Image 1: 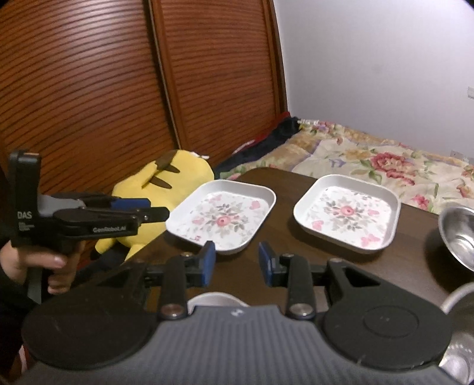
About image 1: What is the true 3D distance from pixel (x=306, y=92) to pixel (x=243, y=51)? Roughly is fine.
It's about 43 inches.
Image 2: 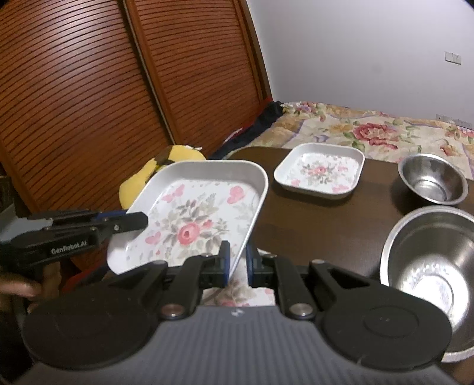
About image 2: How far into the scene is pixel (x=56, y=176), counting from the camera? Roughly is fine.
Looks like 22 inches.
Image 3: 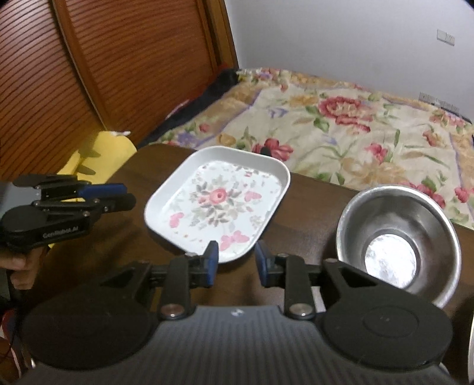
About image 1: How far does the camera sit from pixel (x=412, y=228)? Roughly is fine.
Roughly 10 inches from the viewpoint.
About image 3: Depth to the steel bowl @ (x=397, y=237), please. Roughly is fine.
7 inches or so.
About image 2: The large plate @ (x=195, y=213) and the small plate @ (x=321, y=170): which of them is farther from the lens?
It would be the small plate.
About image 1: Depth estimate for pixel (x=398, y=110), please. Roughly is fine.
Approximately 52 inches.
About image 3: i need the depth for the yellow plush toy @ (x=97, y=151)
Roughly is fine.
It's roughly 23 inches from the lens.
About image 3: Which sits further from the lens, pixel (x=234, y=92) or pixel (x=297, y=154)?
It's pixel (x=234, y=92).
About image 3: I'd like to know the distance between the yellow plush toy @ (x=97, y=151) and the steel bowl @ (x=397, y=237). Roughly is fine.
Somewhere around 30 inches.
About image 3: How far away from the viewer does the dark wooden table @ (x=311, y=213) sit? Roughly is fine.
About 9 inches from the camera.
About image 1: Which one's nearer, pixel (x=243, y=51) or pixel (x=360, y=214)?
Closer: pixel (x=360, y=214)
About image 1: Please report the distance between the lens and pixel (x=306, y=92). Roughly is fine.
Its depth is about 71 inches.
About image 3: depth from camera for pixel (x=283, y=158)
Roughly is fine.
Pixel (x=283, y=158) sits about 27 inches away.
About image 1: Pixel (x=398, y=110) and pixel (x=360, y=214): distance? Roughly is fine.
Roughly 65 inches.
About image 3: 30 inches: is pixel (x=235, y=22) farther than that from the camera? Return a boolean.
true
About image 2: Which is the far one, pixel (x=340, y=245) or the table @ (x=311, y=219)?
My answer is the table @ (x=311, y=219).
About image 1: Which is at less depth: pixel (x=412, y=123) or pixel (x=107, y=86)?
Looks like pixel (x=107, y=86).
